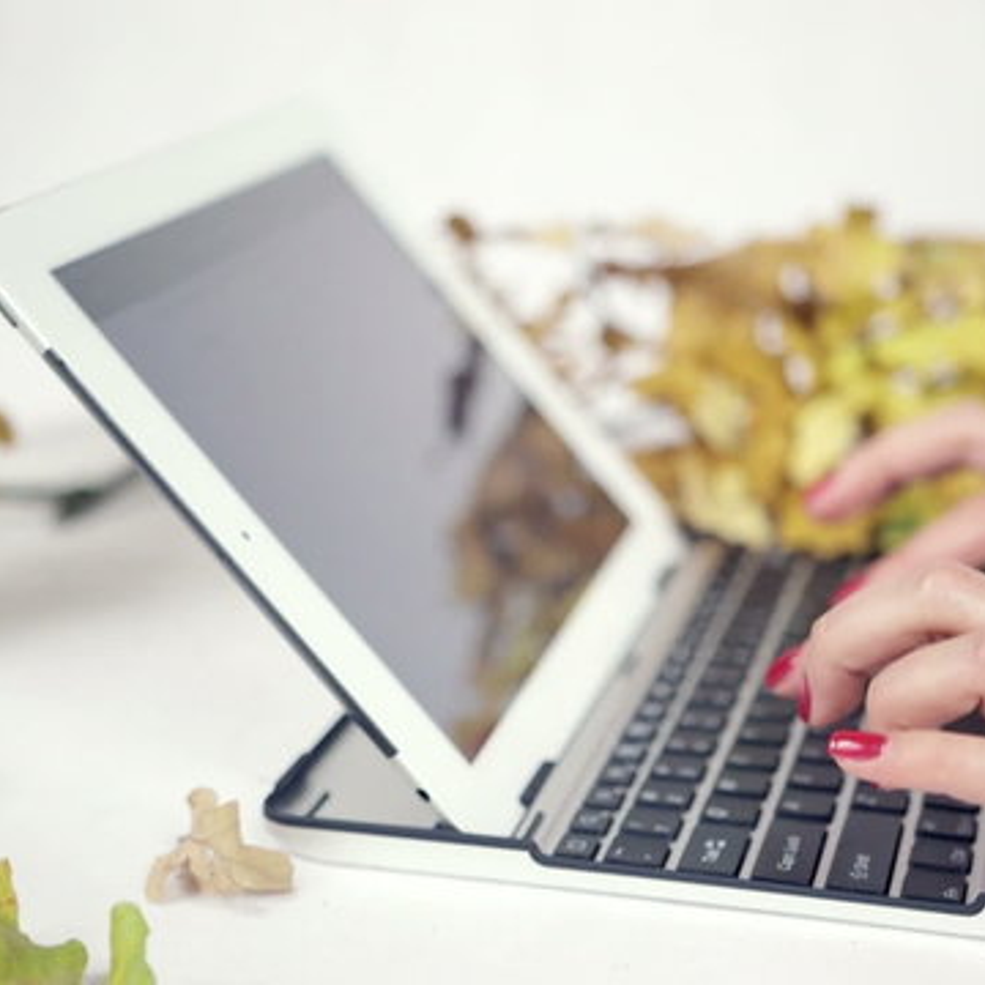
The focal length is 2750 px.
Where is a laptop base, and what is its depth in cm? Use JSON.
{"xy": [419, 841], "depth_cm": 59.4}
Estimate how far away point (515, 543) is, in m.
0.704
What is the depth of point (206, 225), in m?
0.662
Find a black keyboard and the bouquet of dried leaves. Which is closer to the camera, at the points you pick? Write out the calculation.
Black keyboard: at (759, 767), depth ≈ 61.1 cm
Bouquet of dried leaves: at (783, 357), depth ≈ 79.6 cm
Compare the depths: 61.1 < 79.6
Answer: black keyboard
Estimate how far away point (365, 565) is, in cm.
63.0
